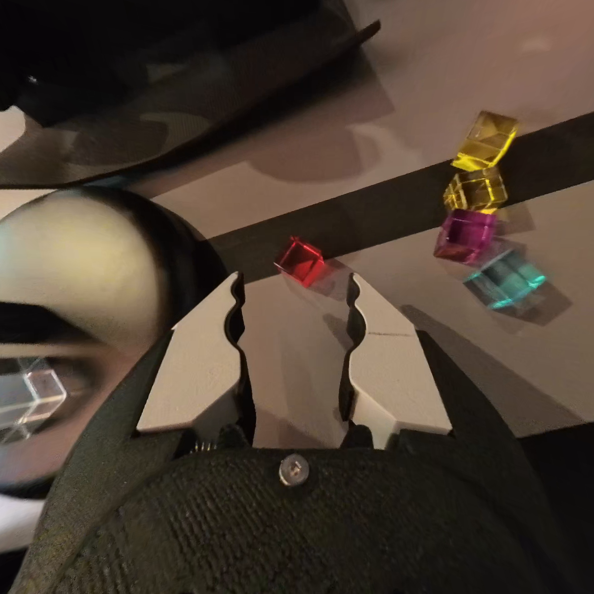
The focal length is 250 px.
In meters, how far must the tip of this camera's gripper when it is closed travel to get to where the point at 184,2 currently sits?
0.255

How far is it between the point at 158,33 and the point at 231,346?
30.6 centimetres

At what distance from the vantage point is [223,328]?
0.093m

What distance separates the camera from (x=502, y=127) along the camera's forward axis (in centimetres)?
16.3

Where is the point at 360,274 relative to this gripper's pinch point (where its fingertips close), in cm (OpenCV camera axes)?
(4.7, -0.3, 3.0)

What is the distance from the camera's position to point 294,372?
0.178 metres

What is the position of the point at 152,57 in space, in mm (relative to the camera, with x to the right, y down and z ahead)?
(-139, -231, 241)

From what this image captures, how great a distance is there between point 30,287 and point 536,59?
424 mm

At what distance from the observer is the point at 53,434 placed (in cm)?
16.6

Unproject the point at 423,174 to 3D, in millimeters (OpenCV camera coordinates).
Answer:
(96, -93, 189)

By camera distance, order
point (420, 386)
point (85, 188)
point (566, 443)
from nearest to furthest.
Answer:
point (420, 386) < point (566, 443) < point (85, 188)

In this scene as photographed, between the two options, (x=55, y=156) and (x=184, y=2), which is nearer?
(x=184, y=2)

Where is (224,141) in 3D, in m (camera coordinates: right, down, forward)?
(-0.066, -0.142, 0.228)

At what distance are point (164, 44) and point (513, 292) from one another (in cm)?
35.4

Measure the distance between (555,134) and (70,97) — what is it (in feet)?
1.380

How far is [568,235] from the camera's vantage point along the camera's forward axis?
6.44 inches

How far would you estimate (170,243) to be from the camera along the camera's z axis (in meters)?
0.188

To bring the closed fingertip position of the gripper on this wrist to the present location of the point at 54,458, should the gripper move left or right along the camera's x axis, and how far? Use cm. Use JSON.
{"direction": "left", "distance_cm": 15.9}

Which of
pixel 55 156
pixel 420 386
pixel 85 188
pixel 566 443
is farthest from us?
pixel 55 156

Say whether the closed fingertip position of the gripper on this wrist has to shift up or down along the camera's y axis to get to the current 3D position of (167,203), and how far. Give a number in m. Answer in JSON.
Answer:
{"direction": "up", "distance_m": 0.071}

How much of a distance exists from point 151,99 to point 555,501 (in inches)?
17.01

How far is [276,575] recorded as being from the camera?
38 millimetres

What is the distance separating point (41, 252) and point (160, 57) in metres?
0.215

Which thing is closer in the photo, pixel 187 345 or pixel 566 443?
pixel 187 345

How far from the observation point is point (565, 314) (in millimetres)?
156

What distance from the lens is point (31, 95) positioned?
235 mm
